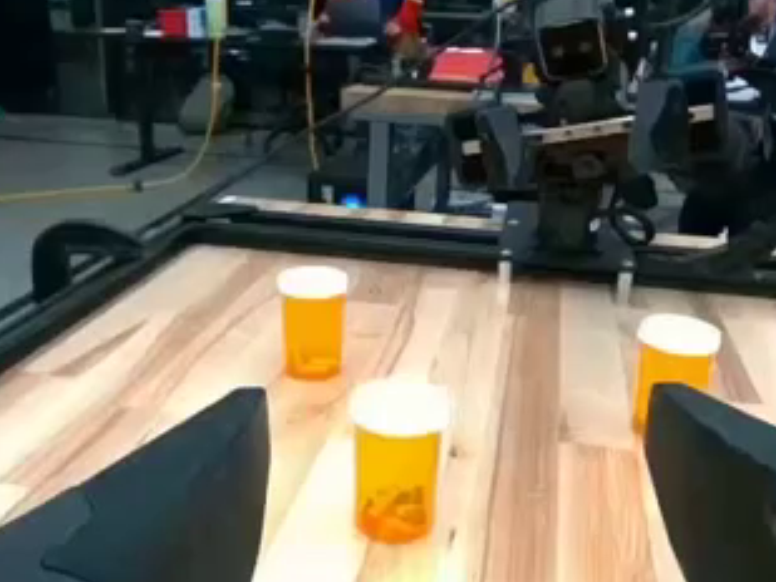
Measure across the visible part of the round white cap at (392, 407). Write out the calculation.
Actual size ≈ 4.7 cm
Edges: (350, 407), (450, 407)
Size in the image = 450 − 350 = 100 px
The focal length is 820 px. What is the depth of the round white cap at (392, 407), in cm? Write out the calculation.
Depth = focal length × actual size / size in the image = 820 × 4.7 / 100 = 38.5 cm
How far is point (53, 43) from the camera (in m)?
4.296
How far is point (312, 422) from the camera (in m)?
0.492
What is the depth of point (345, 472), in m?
0.440
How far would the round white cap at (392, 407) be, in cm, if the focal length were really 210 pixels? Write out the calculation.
Depth = focal length × actual size / size in the image = 210 × 4.7 / 100 = 9.9 cm
